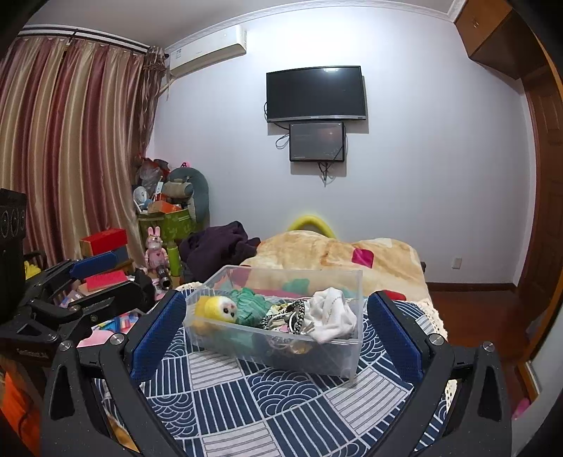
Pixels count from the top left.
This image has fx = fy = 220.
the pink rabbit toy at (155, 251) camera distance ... 107.4cm
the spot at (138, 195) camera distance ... 172.3cm
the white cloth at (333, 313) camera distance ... 22.7cm
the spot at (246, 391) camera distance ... 21.5cm
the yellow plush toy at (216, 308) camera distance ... 27.0cm
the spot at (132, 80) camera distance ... 138.9cm
